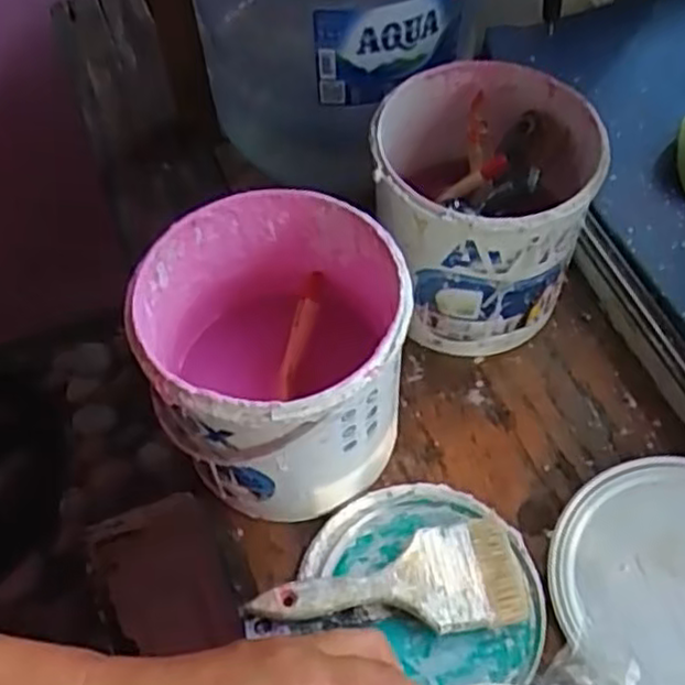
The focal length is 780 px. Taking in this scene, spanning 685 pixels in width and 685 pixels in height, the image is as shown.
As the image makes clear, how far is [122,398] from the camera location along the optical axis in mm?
1511

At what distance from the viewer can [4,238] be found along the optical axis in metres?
1.55

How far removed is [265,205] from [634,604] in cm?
39.4

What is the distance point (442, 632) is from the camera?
21.34 inches

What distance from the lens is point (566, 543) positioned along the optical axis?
593 millimetres

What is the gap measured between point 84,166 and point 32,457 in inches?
20.92

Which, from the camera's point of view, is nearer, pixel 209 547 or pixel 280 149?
pixel 280 149

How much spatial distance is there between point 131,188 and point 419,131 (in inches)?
15.55

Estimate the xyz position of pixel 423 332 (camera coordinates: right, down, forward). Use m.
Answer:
(0.071, -0.009, 0.685)

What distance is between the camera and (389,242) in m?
0.52

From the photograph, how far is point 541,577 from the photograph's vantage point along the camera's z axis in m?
0.59

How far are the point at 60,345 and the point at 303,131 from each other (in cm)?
105.8

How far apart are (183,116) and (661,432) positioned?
1.843 feet

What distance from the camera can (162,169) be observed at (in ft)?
2.80

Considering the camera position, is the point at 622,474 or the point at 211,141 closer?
the point at 622,474

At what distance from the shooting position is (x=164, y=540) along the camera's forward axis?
1.28 m

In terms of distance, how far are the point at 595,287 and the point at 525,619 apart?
1.006 feet

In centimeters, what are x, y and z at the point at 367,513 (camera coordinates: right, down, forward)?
(1.9, 13.3, 60.8)

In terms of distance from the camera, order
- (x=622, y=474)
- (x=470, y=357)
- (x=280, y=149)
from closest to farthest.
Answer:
1. (x=622, y=474)
2. (x=470, y=357)
3. (x=280, y=149)

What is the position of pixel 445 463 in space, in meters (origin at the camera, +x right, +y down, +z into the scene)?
(0.085, 0.099, 0.642)

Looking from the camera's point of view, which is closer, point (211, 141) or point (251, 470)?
point (251, 470)

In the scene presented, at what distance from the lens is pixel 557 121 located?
631 mm

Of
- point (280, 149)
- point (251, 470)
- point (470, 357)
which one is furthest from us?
point (280, 149)
